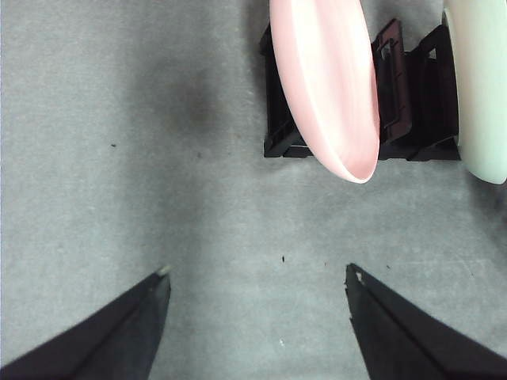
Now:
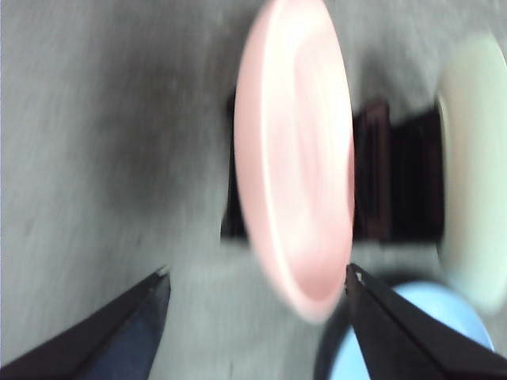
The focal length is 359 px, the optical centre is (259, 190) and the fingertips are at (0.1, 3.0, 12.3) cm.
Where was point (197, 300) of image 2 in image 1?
[250, 201]
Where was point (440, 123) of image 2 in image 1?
[449, 36]
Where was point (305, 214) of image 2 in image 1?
[338, 122]
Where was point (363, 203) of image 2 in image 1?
[387, 119]
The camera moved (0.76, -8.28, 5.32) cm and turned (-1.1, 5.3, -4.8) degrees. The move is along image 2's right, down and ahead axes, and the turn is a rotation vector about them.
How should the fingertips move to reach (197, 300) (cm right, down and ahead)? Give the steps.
In image 1: (250, 201)
Lens distortion: small
With the camera's turn undone = (250, 201) rotated by (1.1, -5.3, 4.8) degrees = (216, 192)
Disparity in y = 192 − 300 = -108 px
Pixels from centre = 192 − 190 = 2 px
Depth = (focal length × move down − pixels from centre × move ahead) ÷ disparity = (359 × (-8.28) − 2 × 5.32) ÷ (-108) = (-2972.52 − 10.64) ÷ (-108) = -2983.16 ÷ (-108) = 27.6 cm
Right of the camera = (x − centre x) × depth ÷ focal length = (197 − 259) × 27.6 ÷ 359 = -4.8 cm
Down from the camera = (y − centre y) × depth ÷ focal length = (300 − 190) × 27.6 ÷ 359 = 8.5 cm
From the fingertips = (right, down, depth) − fingertips = (-4.8, 8.5, 27.6) − (0.1, 3.0, 12.3) = (-4.9, 5.5, 15.3) cm
If I closed now, would that point be between the fingertips? no
